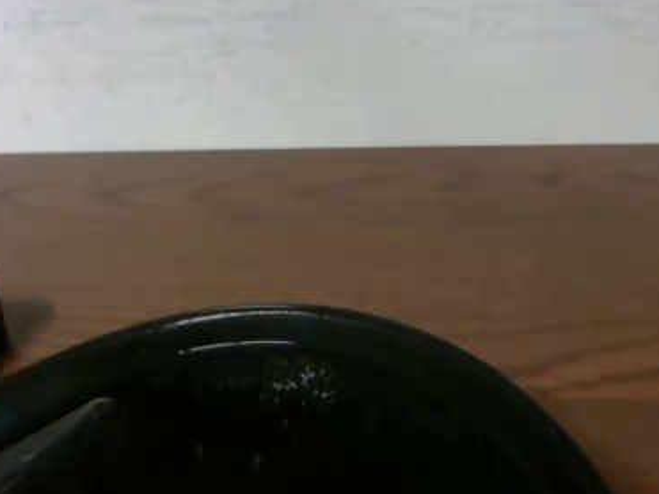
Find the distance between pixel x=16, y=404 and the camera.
328 mm
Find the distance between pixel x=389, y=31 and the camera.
536 mm
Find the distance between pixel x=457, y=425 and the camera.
290 mm
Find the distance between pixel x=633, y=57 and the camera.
519 mm
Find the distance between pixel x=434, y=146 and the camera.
595 mm
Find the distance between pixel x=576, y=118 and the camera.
558 mm
